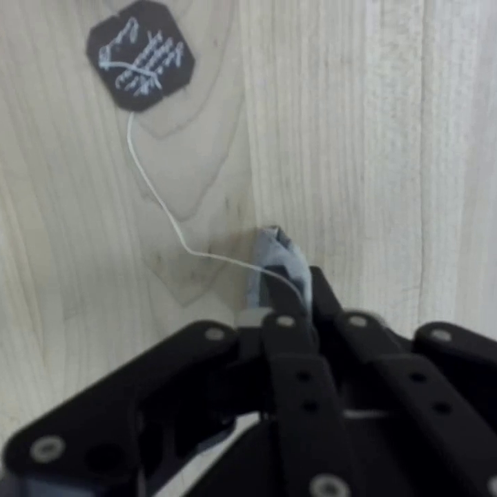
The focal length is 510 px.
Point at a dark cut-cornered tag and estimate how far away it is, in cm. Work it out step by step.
Position in the image: (141, 57)
Edges: (101, 79), (179, 31)
Span in pixels = √((179 - 101)² + (79 - 31)²) = 92 px
True span ≈ 2.8 cm
Distance from the camera = focal length · true span / span in pixels = 510 · 2.8 / 92 = 15.5 cm
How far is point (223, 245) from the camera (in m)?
0.184
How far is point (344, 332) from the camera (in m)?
0.124
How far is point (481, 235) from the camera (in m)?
0.205
